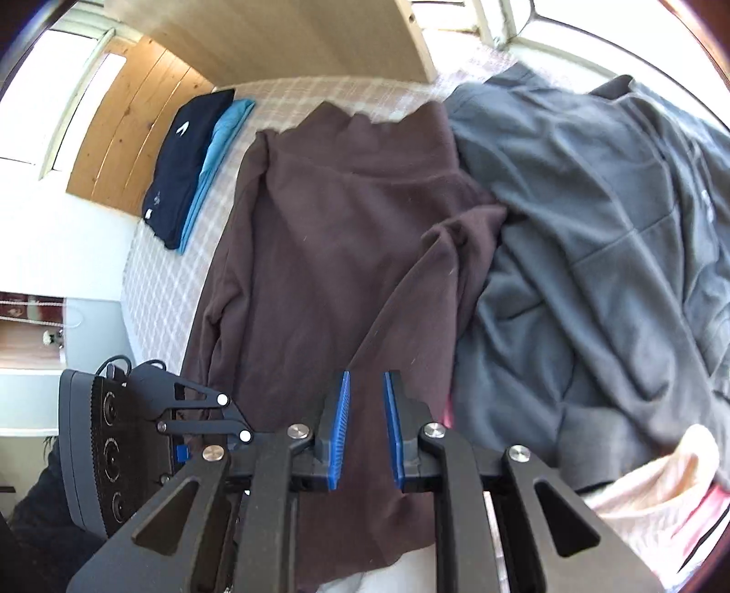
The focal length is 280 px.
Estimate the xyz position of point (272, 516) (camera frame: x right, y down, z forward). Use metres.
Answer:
(-0.019, 0.045, 0.044)

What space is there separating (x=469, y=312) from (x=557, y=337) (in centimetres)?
5.0

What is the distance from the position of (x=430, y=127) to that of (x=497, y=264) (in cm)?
11.3

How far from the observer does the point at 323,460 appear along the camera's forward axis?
66 millimetres

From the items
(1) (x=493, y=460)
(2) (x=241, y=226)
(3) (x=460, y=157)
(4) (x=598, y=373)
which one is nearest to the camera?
(1) (x=493, y=460)

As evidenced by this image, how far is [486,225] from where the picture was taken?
13.5 centimetres

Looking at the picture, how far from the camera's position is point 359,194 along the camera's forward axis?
191mm

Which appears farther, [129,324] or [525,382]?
[129,324]

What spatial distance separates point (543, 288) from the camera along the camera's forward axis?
115mm

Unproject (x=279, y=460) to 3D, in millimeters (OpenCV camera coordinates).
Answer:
(-22, 40, 62)

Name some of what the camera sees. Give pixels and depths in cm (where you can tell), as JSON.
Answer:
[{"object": "checked cover", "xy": [159, 282]}, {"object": "wooden panel", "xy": [274, 36]}, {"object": "grey garment", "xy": [593, 206], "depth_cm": 10.0}]

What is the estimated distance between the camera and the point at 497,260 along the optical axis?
0.137 metres

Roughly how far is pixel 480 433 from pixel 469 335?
0.053 m

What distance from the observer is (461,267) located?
13.9 centimetres

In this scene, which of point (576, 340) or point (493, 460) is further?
point (576, 340)

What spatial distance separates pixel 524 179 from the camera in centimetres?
13.3

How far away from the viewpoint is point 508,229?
0.441ft

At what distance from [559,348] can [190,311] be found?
1.185 ft
